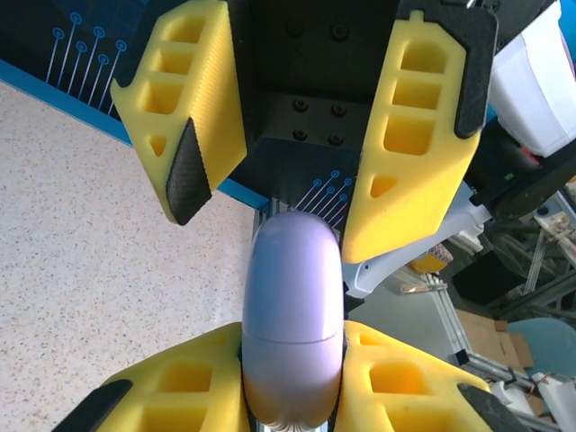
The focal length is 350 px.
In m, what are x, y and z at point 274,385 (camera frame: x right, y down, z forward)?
(-0.002, 0.030, 0.062)

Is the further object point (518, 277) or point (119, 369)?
point (518, 277)

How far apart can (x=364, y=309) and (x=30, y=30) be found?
0.780 metres

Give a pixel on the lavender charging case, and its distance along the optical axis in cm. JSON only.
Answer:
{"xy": [292, 279], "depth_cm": 6.2}

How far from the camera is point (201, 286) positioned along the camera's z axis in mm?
518

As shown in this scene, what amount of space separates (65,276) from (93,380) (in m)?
0.128

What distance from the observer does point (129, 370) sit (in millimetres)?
66

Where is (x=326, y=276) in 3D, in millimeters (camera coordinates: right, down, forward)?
(7, 11, 64)

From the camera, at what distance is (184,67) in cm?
10.0

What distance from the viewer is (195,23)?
0.102 metres

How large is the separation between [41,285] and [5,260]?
4.8cm

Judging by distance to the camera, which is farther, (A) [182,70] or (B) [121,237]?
(B) [121,237]

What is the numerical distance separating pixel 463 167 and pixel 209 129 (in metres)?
0.068

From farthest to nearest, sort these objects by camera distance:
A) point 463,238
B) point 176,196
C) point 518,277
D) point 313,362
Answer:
1. point 518,277
2. point 463,238
3. point 176,196
4. point 313,362

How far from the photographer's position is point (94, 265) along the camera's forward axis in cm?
44.3

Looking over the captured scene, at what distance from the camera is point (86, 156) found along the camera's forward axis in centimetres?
55.5

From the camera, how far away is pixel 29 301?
37.4 cm

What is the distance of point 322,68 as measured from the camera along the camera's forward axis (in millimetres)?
133
